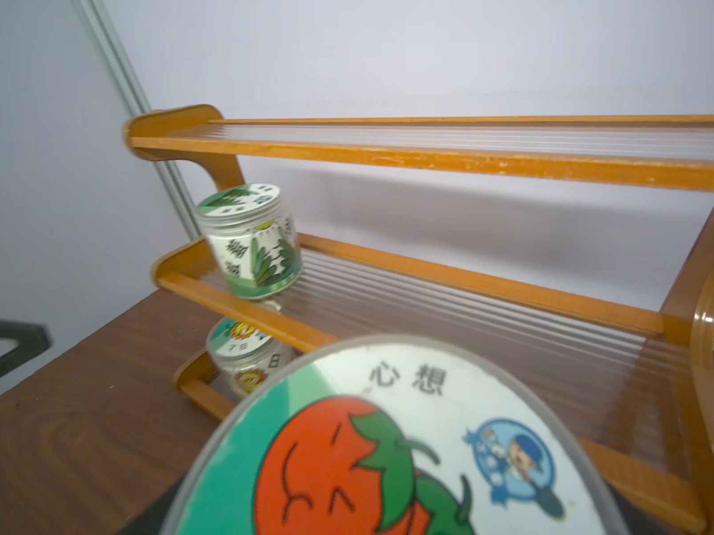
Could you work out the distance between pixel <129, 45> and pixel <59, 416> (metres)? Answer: Around 0.588 meters
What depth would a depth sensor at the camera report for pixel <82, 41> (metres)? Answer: Around 0.560 meters
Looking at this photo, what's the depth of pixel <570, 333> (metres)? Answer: Around 0.217 meters
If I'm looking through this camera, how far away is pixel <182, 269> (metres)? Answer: Around 0.372 meters
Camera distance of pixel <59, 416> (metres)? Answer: Around 0.434 meters
